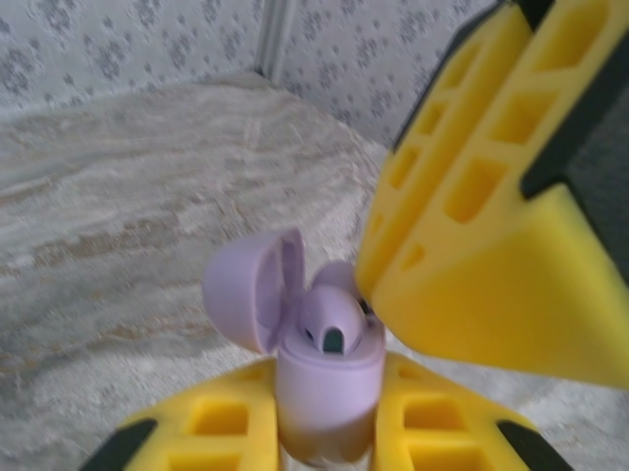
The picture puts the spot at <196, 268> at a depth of 34 cm.
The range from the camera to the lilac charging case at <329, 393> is 6 cm.
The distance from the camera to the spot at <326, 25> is 67 cm.
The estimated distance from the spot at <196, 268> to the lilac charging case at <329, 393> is 30 cm.
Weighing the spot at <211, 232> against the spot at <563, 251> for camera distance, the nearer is the spot at <563, 251>.
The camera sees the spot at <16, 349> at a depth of 25 cm.
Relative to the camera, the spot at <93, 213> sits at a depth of 35 cm.
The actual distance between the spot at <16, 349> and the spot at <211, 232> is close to 18 cm.
